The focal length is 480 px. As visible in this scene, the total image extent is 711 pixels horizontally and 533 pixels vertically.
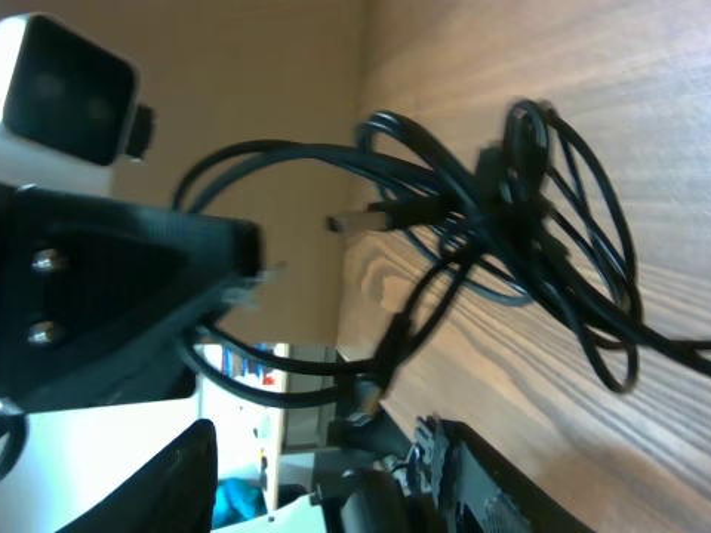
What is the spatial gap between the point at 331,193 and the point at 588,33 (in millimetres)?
573

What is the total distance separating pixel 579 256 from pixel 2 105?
362 millimetres

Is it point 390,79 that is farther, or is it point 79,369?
point 390,79

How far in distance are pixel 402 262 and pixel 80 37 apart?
1.779ft

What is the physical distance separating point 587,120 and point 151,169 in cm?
64.5

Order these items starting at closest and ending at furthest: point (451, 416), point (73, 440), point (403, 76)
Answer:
point (451, 416) → point (403, 76) → point (73, 440)

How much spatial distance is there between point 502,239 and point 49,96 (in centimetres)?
15.4

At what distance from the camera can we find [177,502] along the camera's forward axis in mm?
68

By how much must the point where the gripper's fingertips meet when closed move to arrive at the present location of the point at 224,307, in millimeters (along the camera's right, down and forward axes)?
(-28, -24, 25)

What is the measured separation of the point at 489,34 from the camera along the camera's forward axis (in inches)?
19.44

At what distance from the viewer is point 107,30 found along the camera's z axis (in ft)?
2.35

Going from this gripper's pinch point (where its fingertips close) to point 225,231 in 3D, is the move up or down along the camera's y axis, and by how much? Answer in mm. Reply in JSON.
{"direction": "up", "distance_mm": 43}

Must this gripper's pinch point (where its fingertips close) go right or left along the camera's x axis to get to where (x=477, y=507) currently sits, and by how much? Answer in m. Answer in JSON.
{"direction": "right", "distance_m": 0.023}

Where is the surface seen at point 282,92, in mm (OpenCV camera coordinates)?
(-126, -299, 818)

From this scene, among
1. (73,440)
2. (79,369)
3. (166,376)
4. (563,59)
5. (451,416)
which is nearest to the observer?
(79,369)

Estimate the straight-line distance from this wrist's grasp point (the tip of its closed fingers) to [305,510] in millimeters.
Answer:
335

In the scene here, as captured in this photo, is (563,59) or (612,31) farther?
(563,59)

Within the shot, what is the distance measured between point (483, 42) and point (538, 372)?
0.34m

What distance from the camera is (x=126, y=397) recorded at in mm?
152

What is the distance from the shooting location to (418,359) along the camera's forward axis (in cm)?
62.0

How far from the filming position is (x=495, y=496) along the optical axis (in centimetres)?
6.6

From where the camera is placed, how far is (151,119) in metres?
0.20

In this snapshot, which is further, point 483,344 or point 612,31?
point 483,344

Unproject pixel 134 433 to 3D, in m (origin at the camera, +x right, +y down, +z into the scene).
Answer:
(-1.079, 0.812, 2.283)

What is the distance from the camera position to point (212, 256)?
0.376 ft

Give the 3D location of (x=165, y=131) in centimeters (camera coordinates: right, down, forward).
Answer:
(-30.9, -22.0, 76.4)

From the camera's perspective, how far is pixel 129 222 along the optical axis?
0.411 ft
